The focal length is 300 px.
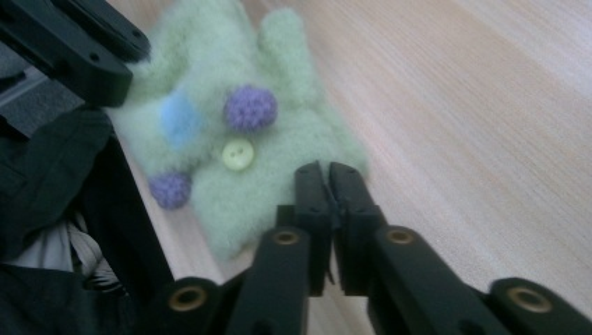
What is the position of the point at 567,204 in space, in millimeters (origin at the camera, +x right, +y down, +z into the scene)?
(104, 14, 116)

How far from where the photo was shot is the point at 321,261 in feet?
0.246

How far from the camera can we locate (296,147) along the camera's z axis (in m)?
0.099

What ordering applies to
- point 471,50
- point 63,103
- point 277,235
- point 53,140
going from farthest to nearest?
point 63,103 → point 53,140 → point 471,50 → point 277,235

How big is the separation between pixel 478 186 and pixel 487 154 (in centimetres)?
1.5

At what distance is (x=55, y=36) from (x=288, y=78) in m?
0.076

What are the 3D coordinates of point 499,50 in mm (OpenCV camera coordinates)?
(98, -56, 145)

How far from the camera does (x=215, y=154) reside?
0.127 metres

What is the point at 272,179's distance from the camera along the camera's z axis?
9.8 cm

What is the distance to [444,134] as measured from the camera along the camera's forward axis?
0.440 feet

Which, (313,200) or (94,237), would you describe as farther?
(94,237)

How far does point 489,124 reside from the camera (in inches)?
5.21

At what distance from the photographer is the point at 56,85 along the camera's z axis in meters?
1.088

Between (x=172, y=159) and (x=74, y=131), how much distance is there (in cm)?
20.3

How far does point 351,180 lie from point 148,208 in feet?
0.340

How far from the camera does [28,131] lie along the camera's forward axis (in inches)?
40.49
